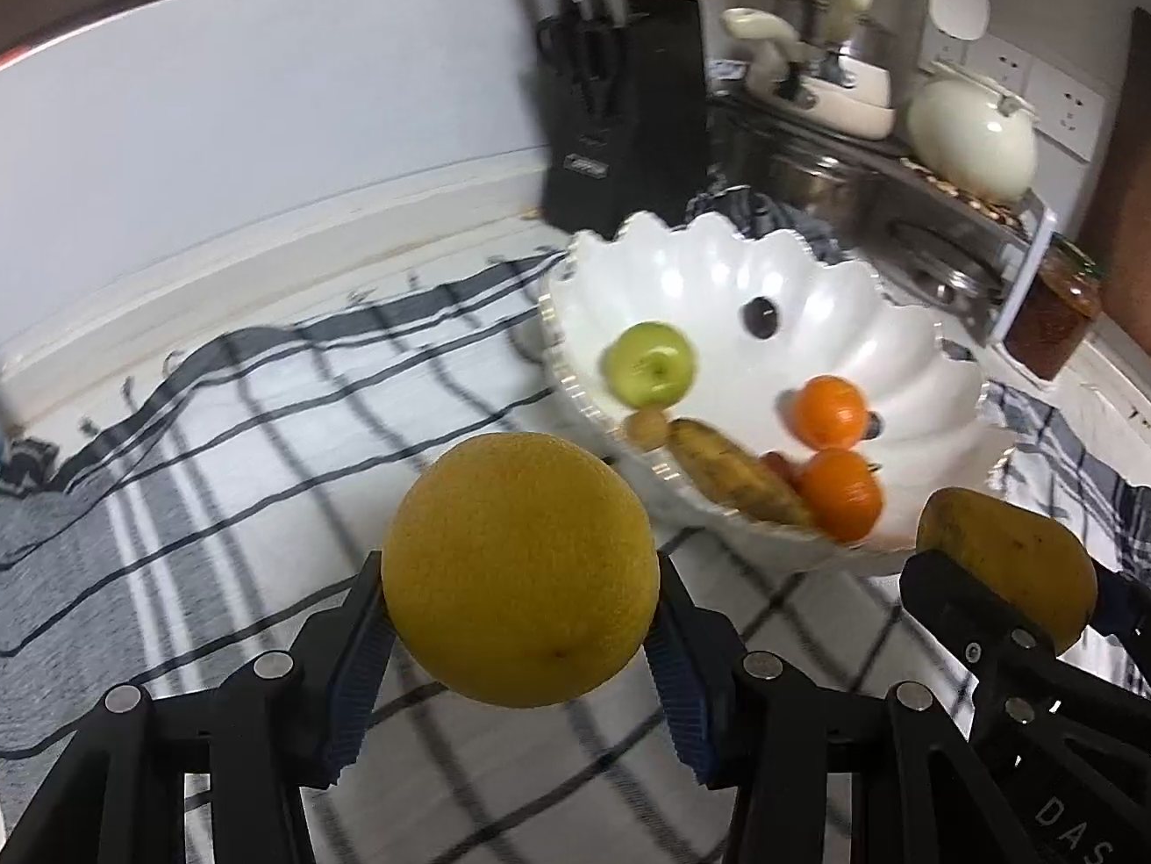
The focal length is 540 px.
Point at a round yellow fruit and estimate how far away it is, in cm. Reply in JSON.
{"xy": [520, 566], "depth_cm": 8.2}
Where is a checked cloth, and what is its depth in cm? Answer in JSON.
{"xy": [481, 836], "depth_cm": 15.3}
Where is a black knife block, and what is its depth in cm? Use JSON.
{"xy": [642, 158], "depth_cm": 40.5}
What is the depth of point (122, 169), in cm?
26.0
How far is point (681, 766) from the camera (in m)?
0.172
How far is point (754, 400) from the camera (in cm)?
31.3
